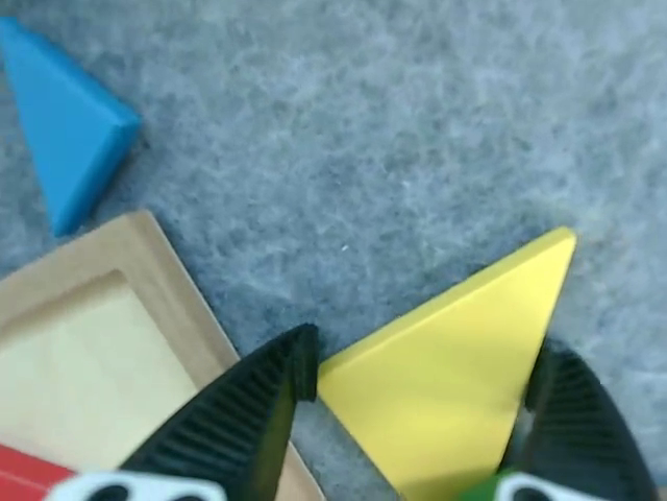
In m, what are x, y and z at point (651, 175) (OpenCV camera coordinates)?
(0.064, -0.016, 0.098)

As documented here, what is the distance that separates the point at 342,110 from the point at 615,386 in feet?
0.30

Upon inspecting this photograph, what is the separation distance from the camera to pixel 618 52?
0.09 metres

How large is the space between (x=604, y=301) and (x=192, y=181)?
9.8 centimetres

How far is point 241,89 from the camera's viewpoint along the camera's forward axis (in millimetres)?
103

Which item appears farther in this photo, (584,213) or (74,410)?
(74,410)

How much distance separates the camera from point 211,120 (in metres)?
0.10

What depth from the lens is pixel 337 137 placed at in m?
0.10

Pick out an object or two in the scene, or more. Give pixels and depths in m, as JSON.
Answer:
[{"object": "square wooden tray", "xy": [168, 271], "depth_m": 0.108}, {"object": "yellow triangle", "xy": [448, 377], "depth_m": 0.108}]

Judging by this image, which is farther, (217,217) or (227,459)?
(217,217)

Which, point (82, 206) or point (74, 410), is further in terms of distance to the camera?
point (74, 410)

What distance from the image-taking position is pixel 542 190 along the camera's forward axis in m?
0.10

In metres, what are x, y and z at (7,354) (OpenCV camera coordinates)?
(-0.091, 0.028, 0.127)

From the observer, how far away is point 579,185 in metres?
0.10

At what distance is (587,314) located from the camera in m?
0.11

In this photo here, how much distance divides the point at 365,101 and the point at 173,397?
3.56 inches

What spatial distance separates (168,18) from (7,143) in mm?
51

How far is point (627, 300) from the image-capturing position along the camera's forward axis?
0.11 m
